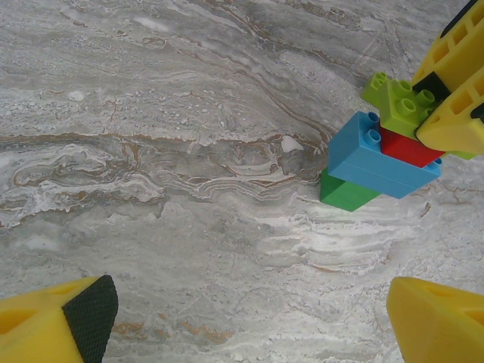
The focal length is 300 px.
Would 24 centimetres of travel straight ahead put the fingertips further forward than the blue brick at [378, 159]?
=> yes
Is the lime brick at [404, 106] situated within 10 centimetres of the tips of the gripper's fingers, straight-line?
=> no
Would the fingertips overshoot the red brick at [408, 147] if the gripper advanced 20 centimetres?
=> yes
